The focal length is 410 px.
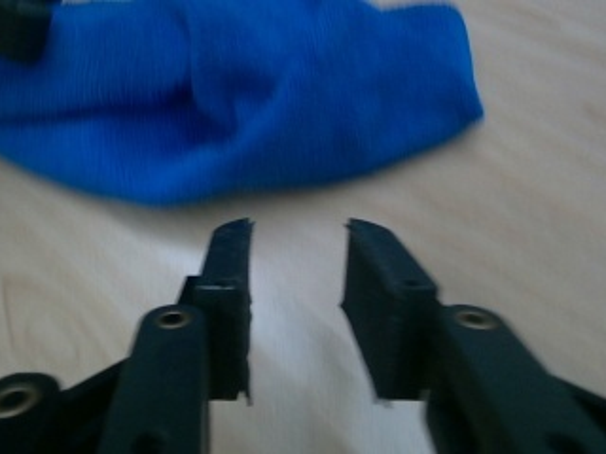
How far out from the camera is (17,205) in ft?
0.517

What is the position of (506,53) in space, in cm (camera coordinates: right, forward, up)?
(10.0, 21.2, 8.5)

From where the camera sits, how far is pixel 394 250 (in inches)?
3.46

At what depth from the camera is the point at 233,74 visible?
17.6 cm

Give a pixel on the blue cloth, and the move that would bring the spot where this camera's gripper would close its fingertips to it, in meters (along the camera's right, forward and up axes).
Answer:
(224,93), offset (-0.033, 0.065, 0.065)

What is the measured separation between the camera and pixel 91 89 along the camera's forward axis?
0.174m

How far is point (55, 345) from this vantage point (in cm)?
12.9

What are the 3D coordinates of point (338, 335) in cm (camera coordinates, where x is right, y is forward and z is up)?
(1.1, 13.5, -3.5)

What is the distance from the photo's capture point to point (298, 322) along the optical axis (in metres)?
0.136

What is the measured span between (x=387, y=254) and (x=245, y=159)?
92mm

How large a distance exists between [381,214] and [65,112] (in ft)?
0.477

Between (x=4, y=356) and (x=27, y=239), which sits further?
(x=27, y=239)

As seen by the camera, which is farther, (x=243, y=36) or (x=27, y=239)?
(x=243, y=36)

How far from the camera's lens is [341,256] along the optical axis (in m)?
0.151

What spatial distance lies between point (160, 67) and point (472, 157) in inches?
5.51

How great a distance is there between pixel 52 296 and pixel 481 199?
0.163 meters

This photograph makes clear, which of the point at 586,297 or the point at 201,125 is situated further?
the point at 201,125

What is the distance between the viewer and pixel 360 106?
0.177m
